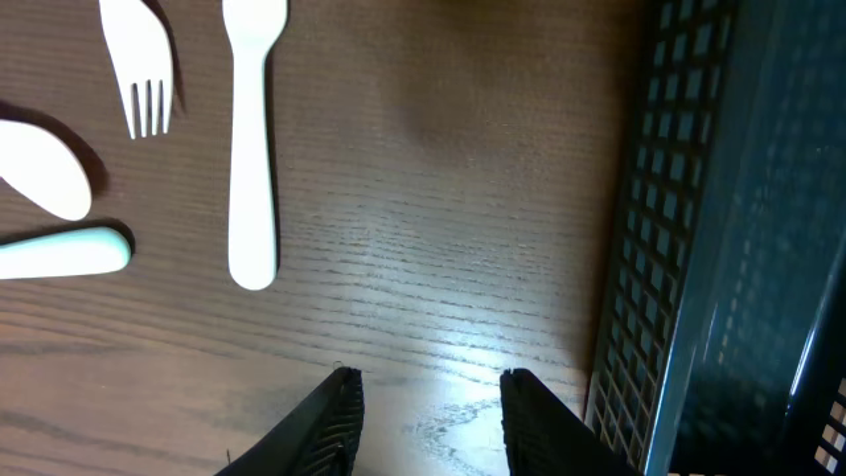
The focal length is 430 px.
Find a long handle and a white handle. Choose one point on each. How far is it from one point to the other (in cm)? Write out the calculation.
Long handle: at (251, 216), depth ≈ 19.3 cm
White handle: at (83, 251), depth ≈ 19.9 cm
Difference across the image ≈ 8.4 cm
Depth difference = 19.9 - 19.3 = 0.6 cm
Distance = √(difference across the image² + depth difference²) = √(8.4² + 0.6²) = 8.4 cm
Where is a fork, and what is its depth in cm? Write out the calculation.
Pixel: (134, 28)
Edges: (115, 71), (171, 56)
Size in the image = √((171 - 115)² + (71 - 56)²) = 58 px
Real size ≈ 2.5 cm
Distance = focal length × real size / size in the image = 430 × 2.5 / 58 = 18.5 cm
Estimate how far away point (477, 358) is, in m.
0.217
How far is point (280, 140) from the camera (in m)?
0.189
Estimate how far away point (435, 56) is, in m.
0.176
